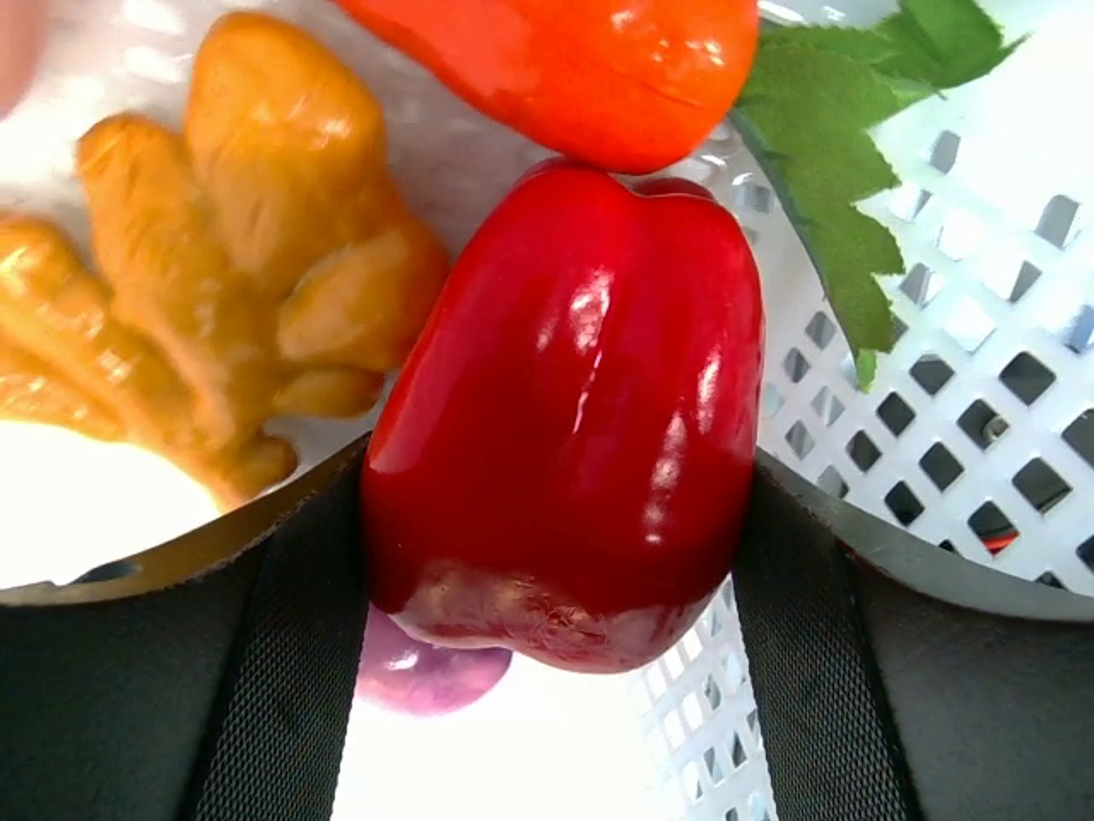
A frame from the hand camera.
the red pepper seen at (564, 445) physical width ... 6.3 centimetres.
